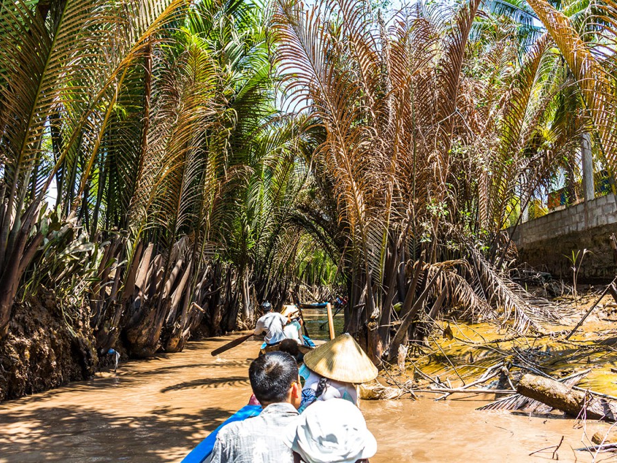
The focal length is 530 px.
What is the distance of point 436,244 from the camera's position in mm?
7167

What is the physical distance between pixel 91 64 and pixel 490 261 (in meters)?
5.85

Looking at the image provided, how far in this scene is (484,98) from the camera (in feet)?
26.9

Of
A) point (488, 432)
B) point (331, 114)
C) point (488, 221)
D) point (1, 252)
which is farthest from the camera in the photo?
point (488, 221)

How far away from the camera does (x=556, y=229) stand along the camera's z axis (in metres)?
9.94

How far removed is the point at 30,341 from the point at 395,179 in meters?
4.58

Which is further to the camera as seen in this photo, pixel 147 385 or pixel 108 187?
pixel 108 187

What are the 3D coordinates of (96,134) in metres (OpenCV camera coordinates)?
(-2.52, -1.15, 6.31)

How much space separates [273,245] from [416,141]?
9.97m

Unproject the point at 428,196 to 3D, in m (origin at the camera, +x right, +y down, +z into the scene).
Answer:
(1.57, -0.46, 6.97)

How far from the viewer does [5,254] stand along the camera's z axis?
5.53 m

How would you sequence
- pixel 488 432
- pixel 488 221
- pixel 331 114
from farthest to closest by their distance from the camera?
pixel 488 221
pixel 331 114
pixel 488 432

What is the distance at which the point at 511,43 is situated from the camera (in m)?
8.93

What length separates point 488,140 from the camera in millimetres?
7326

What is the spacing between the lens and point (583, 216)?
9.00 m

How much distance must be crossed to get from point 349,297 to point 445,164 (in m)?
2.79

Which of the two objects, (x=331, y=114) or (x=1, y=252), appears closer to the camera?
(x=1, y=252)

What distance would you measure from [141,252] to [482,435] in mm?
5576

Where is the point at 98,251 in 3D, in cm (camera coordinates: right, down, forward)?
(-273, 26, 690)

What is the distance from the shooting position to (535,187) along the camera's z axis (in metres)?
7.78

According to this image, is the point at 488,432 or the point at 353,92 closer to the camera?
the point at 488,432

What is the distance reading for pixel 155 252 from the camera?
995cm

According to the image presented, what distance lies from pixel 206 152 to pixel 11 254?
14.4ft
